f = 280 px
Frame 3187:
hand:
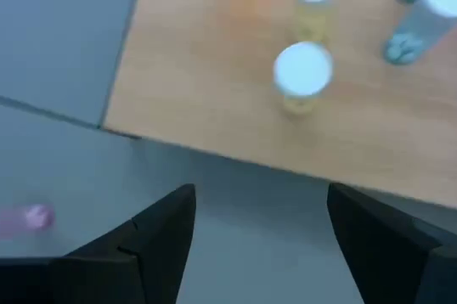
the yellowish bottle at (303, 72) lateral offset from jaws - 1.9 cm to the right.
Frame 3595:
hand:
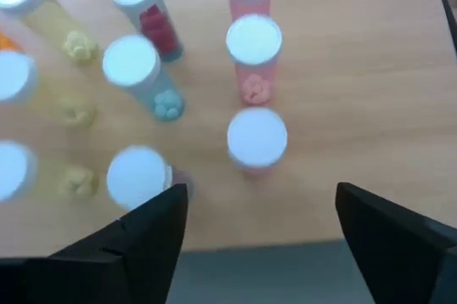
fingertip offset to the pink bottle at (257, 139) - 0.3 cm to the left, 1.4 cm up, 3.2 cm forward.
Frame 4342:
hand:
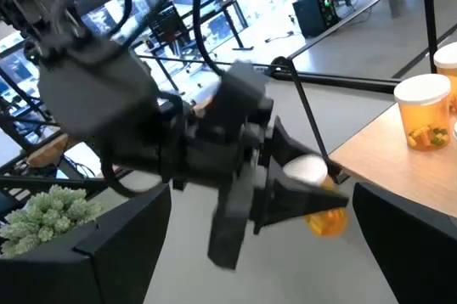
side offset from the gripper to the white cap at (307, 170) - 4.3 cm to the right.
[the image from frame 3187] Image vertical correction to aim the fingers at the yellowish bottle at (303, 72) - Up.
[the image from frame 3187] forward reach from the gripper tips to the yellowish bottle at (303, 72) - 4.2 cm.
